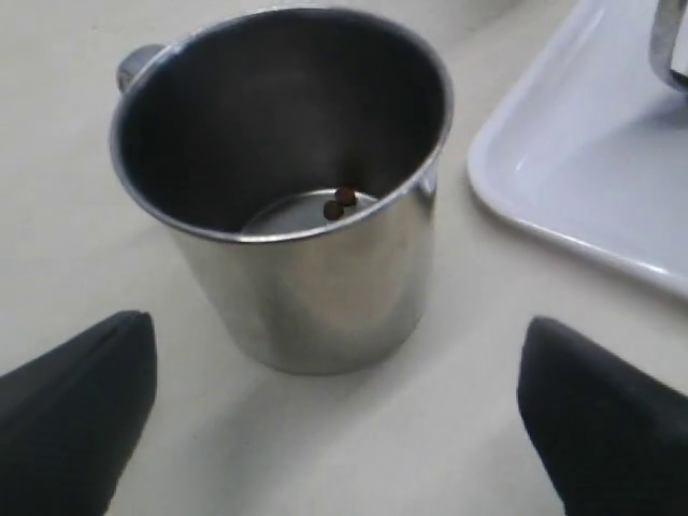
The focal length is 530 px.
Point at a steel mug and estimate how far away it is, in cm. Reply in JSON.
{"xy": [283, 106], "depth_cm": 16.2}
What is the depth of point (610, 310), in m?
0.166
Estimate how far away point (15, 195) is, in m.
0.228
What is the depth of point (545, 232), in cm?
18.0
